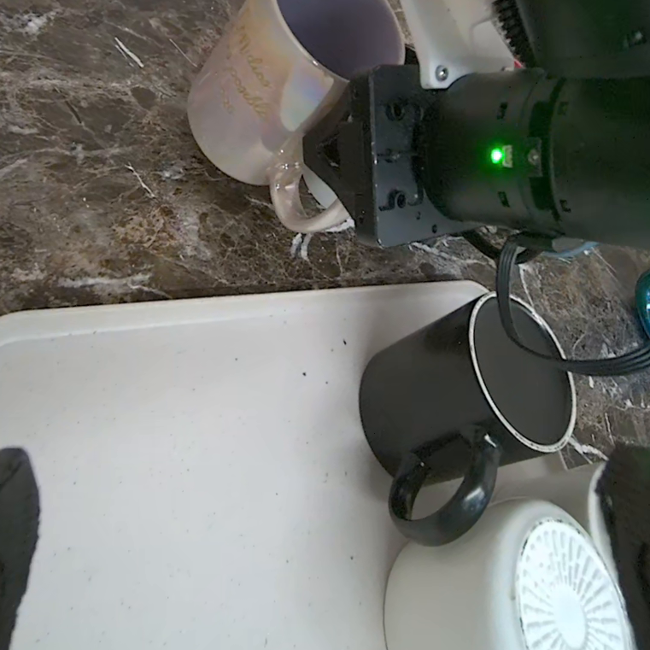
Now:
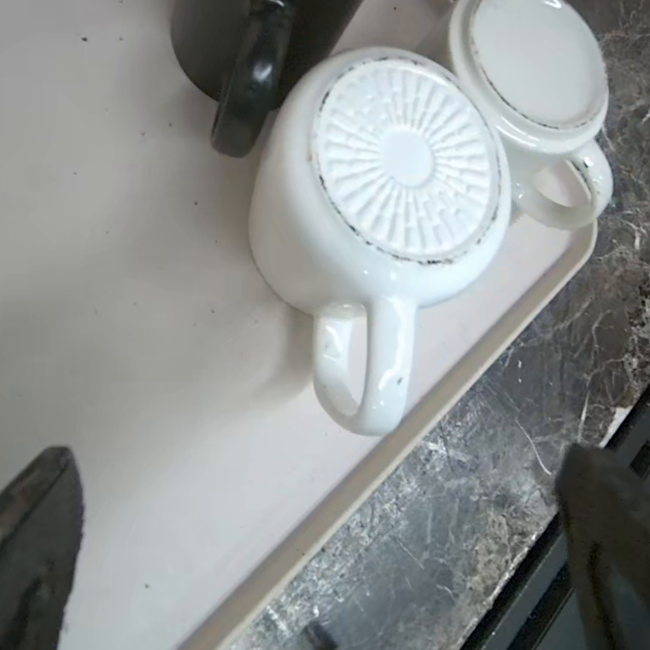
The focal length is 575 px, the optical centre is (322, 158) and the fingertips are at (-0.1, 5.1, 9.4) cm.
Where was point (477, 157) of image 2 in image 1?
[615, 637]
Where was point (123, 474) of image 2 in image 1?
out of view
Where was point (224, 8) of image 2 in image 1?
[441, 420]
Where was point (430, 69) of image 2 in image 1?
[586, 540]
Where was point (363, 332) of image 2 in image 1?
out of view
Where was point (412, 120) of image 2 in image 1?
[574, 584]
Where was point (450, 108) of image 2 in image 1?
[598, 582]
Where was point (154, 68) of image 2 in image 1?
[337, 414]
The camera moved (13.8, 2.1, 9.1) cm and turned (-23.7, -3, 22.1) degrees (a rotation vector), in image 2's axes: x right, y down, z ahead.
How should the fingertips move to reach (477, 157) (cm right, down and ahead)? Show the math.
In image 1: (615, 637)
Lens distortion: small
Corrected for the turn = (615, 637) rotated by (23.7, 3, -22.1) degrees = (694, 218)
Shift in x = 694 - 477 = 217 px
Pixels from centre = 694 - 322 = 372 px
Depth = (focal length * move right - pixels from centre * move ahead) / shift = (575 * 13.8 - 372 * 9.1) / 217 = (7935 - 3385.2) / 217 = 4549.8 / 217 = 21.0 cm
Right of the camera = (x - centre x) * depth / focal length = (477 - 322) * 21.0 / 575 = 5.7 cm
Down from the camera = (y - centre y) * depth / focal length = (157 - 158) * 21.0 / 575 = 0.0 cm
From the fingertips = (right, down, depth) - fingertips = (5.7, 0.0, 21.0) - (-0.1, 5.1, 9.4) = (5.8, -5.1, 11.6) cm
Between the fingers? no
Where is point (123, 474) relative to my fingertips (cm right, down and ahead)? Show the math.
In image 1: out of view, so can't triangulate
Depth ≈ 21.5 cm
Right of the camera ≈ -7.5 cm
Down from the camera ≈ 11.1 cm
From the fingertips = (right, down, depth) - fingertips = (-7.5, 11.1, 21.5) - (-0.1, 5.1, 9.4) = (-7.4, 6.0, 12.1) cm
Between the fingers? no
